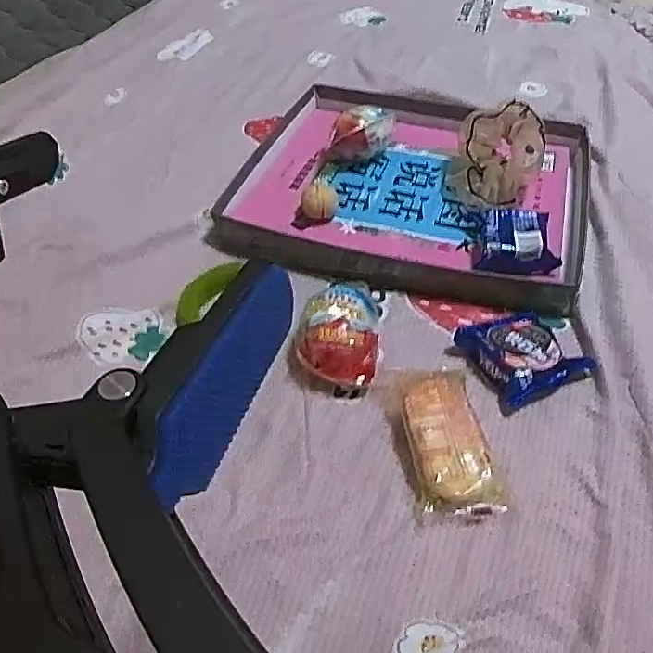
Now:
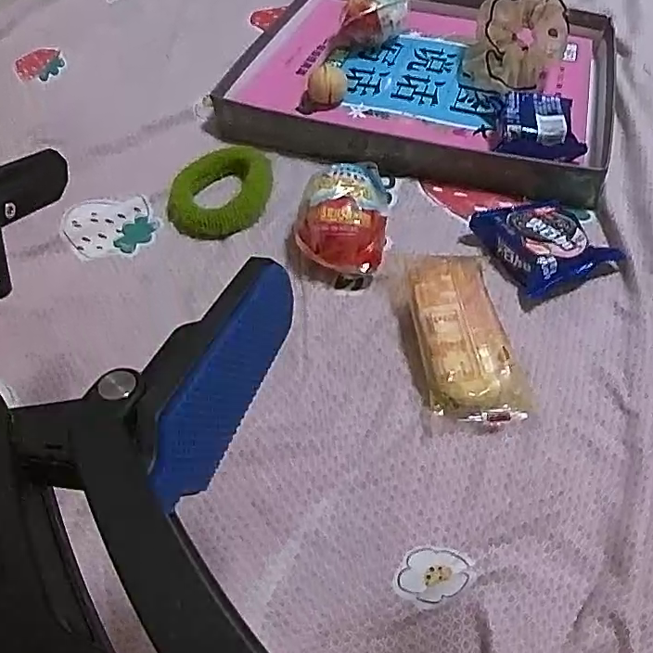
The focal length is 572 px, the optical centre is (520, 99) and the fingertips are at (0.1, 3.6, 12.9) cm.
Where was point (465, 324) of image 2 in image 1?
[451, 432]
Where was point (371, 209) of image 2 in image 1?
[364, 329]
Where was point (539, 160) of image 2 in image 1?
[516, 277]
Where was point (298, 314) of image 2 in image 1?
[301, 421]
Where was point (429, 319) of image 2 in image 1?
[419, 429]
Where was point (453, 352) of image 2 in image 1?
[440, 457]
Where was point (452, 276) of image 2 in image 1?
[438, 390]
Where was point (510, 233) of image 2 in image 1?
[490, 347]
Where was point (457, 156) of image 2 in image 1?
[442, 272]
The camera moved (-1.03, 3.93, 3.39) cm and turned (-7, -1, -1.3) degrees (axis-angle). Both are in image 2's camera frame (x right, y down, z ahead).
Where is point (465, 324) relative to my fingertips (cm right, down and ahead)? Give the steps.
Same point in image 1: (451, 432)
Lens distortion: too large to triangulate
Depth ≈ 26.6 cm
Right of the camera ≈ -2.7 cm
Down from the camera ≈ 11.1 cm
From the fingertips = (right, down, depth) − fingertips = (-2.7, 11.1, 26.6) − (0.1, 3.6, 12.9) = (-2.8, 7.5, 13.7) cm
Between the fingers? no
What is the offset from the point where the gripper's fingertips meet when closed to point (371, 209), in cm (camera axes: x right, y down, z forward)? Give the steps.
Same point in image 1: (364, 329)
Lens distortion: too large to triangulate
Depth ≈ 31.8 cm
Right of the camera ≈ -8.6 cm
Down from the camera ≈ 6.3 cm
From the fingertips = (right, down, depth) − fingertips = (-8.6, 6.3, 31.8) − (0.1, 3.6, 12.9) = (-8.7, 2.7, 18.9) cm
Between the fingers? no
